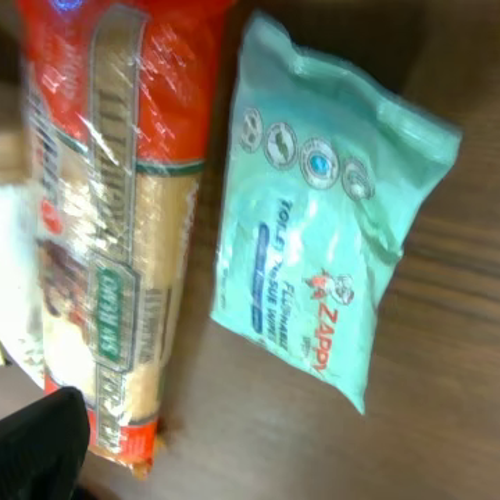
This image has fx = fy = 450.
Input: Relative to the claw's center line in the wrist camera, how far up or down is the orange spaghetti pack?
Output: up: 6.5 centimeters
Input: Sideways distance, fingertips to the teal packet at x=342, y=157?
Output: right: 1.0 centimeters
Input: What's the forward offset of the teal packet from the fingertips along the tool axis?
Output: approx. 5.8 centimeters
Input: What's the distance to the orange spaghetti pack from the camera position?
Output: approx. 14.8 centimeters
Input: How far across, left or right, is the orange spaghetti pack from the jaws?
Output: left: 6.2 centimeters
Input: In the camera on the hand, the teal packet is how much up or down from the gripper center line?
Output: up: 4.1 centimeters
